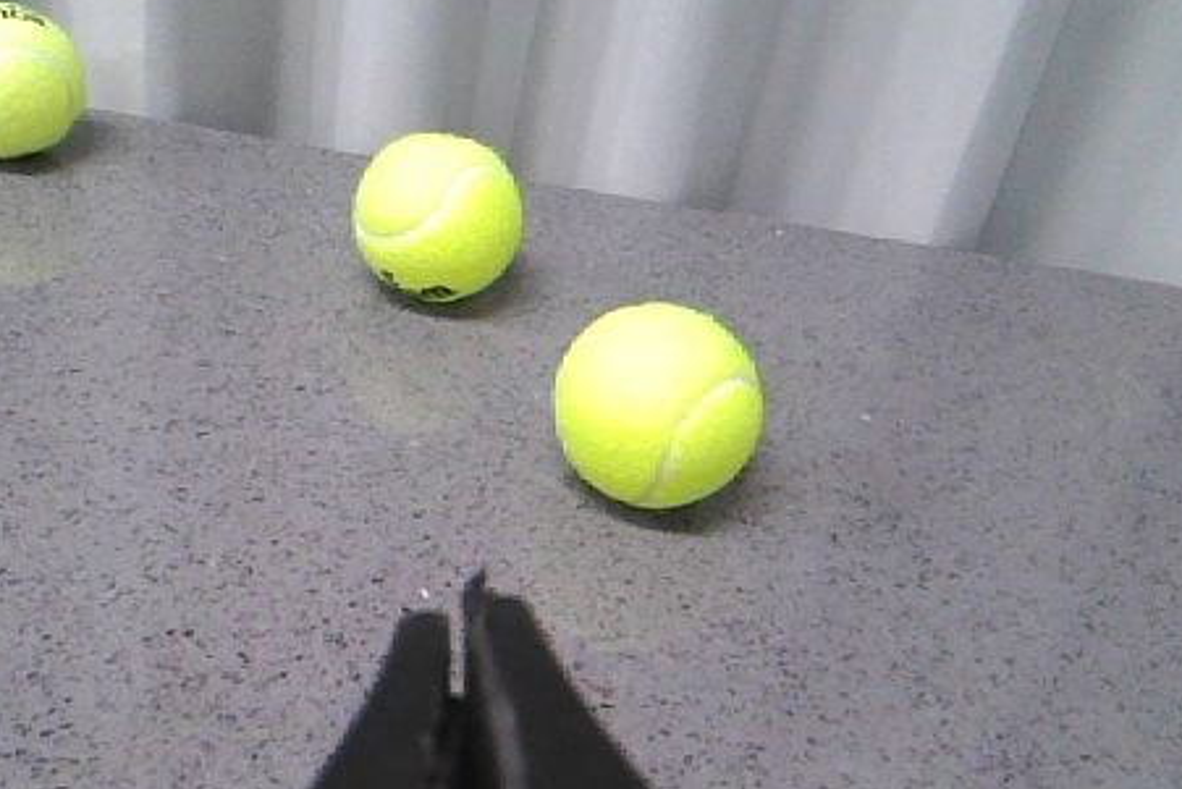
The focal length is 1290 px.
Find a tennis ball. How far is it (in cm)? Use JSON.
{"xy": [656, 384], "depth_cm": 39.7}
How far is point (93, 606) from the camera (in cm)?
35.7
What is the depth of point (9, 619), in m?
0.35
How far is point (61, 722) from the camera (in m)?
0.32
